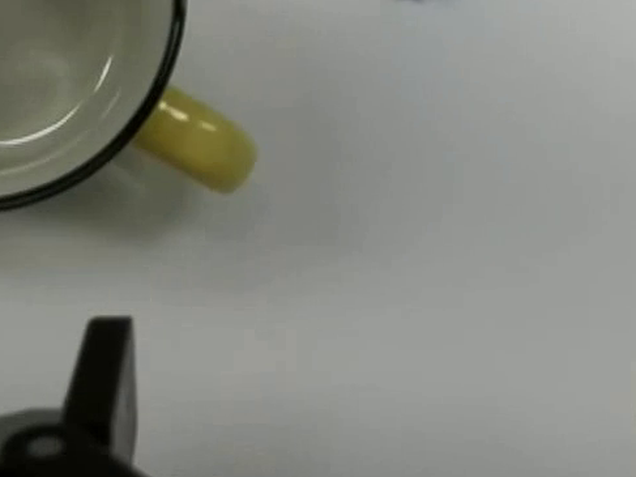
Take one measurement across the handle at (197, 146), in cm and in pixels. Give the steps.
Actual size ≈ 1.7 cm
Edge pixels: (183, 171), (219, 112)
Size in pixels = √((219 - 183)² + (171 - 112)²) = 69 px
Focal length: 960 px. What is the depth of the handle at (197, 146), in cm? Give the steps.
Distance from the camera = focal length · actual size / size in pixels = 960 · 1.7 / 69 = 23.7 cm
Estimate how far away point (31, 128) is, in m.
0.276
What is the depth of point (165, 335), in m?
0.300
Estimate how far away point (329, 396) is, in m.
0.311
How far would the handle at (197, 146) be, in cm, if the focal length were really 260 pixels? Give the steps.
Distance from the camera = focal length · actual size / size in pixels = 260 · 1.7 / 69 = 6.4 cm
